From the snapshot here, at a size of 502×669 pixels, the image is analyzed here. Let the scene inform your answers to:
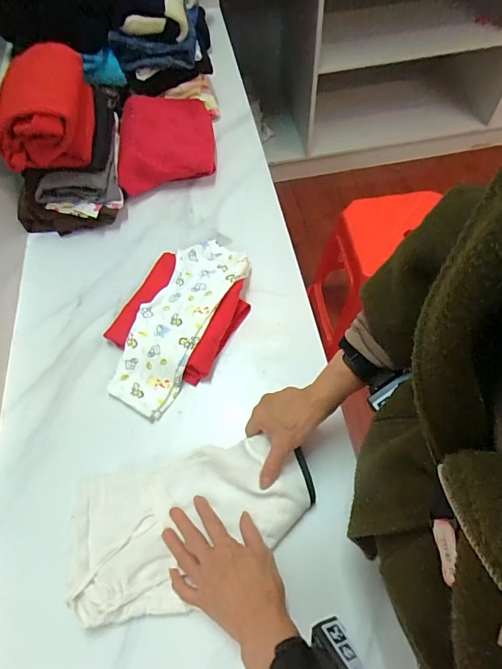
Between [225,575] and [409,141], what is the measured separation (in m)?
1.792

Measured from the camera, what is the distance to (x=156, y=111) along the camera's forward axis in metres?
0.791

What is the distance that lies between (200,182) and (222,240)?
0.499 ft

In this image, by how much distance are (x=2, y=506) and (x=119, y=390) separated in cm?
19.7

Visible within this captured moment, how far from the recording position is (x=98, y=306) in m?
0.661

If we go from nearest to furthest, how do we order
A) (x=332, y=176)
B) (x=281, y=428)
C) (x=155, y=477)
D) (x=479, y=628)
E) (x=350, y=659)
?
(x=479, y=628) → (x=350, y=659) → (x=281, y=428) → (x=155, y=477) → (x=332, y=176)

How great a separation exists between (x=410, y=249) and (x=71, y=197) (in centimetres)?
58.5

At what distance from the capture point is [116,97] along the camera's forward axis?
2.761 ft

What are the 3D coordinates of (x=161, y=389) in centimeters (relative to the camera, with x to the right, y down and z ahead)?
(-12.8, 7.8, 55.8)

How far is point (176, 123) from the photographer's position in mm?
772

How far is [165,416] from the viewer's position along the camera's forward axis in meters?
0.548

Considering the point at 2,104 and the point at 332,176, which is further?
the point at 332,176

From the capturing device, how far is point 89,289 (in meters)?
0.676

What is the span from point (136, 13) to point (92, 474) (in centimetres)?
82.0

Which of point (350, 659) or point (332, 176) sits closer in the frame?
point (350, 659)

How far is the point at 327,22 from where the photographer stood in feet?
4.050

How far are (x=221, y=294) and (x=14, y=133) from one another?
15.84 inches

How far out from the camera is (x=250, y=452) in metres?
0.489

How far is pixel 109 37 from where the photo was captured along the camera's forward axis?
808 mm

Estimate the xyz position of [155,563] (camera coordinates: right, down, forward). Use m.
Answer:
(-0.110, 0.265, 0.450)

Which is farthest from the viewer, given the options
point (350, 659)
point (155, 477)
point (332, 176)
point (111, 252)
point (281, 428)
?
point (332, 176)

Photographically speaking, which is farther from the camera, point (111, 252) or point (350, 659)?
point (111, 252)

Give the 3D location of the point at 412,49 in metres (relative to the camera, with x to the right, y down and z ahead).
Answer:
(0.573, -1.010, 1.390)
